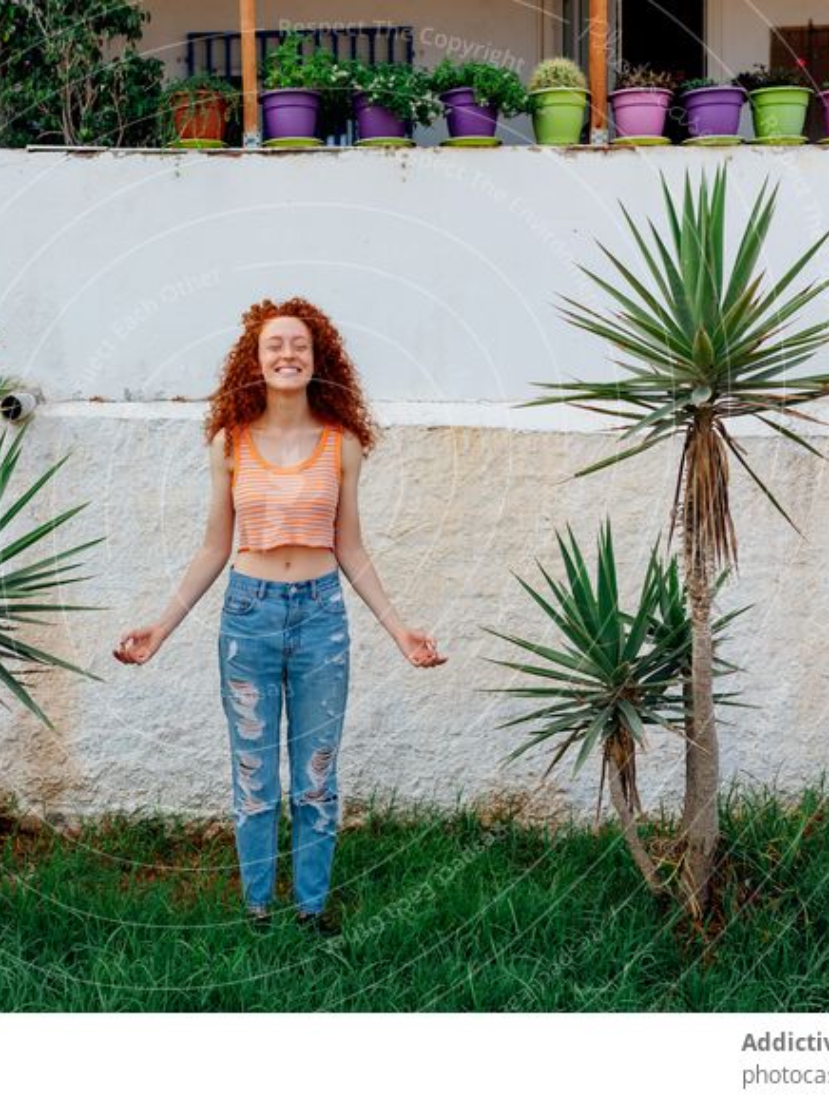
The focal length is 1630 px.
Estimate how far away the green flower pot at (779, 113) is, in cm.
673.8
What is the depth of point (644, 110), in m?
6.594
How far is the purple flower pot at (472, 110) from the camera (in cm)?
665.2
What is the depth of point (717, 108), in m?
6.656
